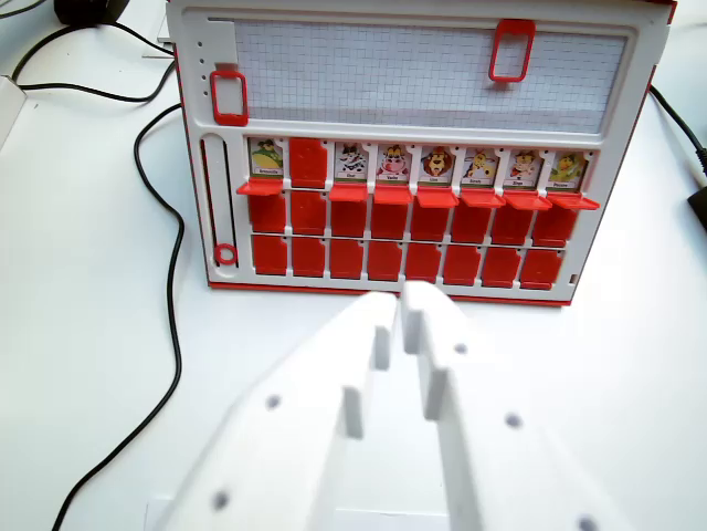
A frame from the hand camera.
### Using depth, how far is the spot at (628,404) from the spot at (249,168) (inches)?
About 13.3 inches

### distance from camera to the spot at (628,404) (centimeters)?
About 29.4 centimeters

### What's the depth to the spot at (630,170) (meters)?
About 0.401 meters

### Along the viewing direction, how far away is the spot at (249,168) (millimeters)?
About 283 millimeters

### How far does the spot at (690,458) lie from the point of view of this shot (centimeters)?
About 27.5 centimeters

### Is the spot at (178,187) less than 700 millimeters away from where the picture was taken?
Yes

